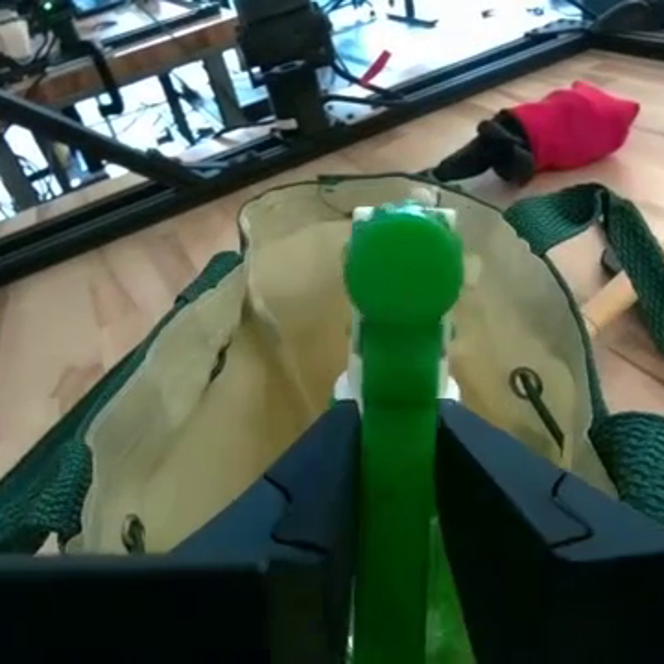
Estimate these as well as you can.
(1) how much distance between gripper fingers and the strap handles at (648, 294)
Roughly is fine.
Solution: Around 11cm, I'd say.
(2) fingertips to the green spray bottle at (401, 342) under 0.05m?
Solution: Yes
